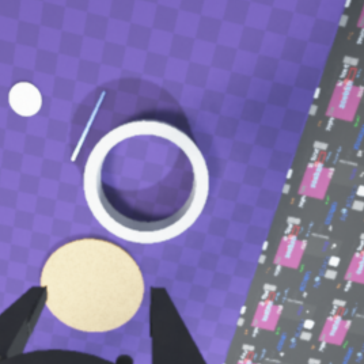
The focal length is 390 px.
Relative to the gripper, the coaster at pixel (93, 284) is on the left.
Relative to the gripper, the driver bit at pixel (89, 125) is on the left.
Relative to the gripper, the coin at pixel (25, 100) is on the left.
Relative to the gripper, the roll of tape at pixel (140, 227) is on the right.
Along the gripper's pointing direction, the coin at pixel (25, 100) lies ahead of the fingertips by 15.7 centimetres.
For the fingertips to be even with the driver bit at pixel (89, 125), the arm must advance 15.4 centimetres.
